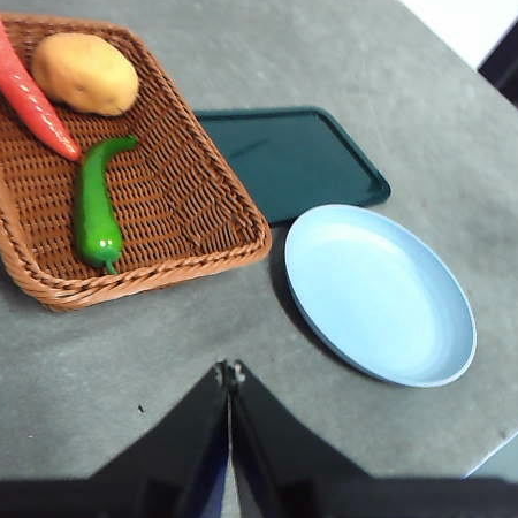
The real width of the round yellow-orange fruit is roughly 0.063 meters.
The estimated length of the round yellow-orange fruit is 0.089 meters.
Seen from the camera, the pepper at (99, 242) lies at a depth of 0.362 meters.
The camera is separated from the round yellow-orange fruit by 0.435 meters.
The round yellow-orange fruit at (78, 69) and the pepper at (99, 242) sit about 0.167 meters from each other.
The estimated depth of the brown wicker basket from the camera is 0.441 meters.
